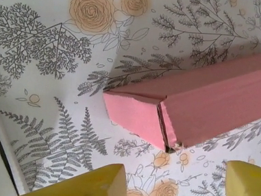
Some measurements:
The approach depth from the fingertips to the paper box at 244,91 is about 0.064 m.
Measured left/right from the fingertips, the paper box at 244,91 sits 0.040 m to the right.
